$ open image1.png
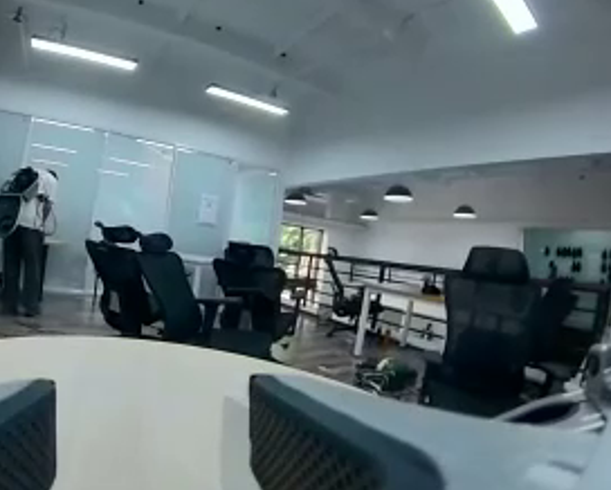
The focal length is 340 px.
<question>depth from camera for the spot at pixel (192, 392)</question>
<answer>0.57m</answer>
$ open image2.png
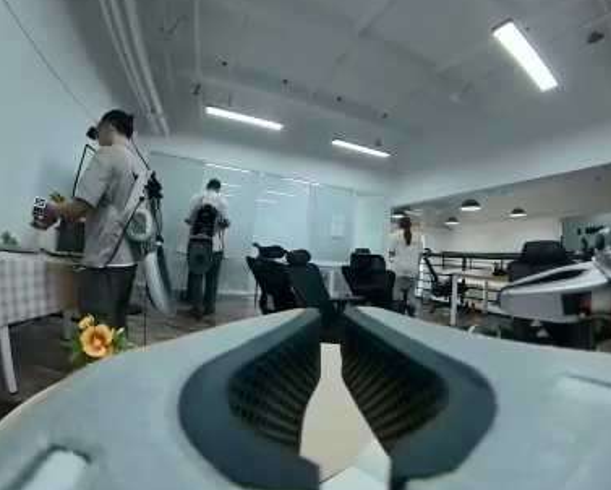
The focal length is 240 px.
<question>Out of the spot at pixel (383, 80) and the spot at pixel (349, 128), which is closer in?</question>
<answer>the spot at pixel (383, 80)</answer>
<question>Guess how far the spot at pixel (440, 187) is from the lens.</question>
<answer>4.41m</answer>
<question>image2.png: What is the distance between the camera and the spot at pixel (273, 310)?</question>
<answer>2.45m</answer>
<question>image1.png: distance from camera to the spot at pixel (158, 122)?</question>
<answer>4.44m</answer>
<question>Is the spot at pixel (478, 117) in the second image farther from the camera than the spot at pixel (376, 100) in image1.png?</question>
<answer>no</answer>
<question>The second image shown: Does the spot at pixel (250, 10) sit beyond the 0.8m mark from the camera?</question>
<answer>yes</answer>
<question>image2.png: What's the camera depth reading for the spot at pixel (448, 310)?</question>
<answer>3.95m</answer>
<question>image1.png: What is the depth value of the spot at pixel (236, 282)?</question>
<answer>2.32m</answer>
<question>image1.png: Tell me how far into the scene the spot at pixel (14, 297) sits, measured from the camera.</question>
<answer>2.44m</answer>
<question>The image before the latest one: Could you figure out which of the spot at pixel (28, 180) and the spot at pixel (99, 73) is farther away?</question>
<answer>the spot at pixel (99, 73)</answer>
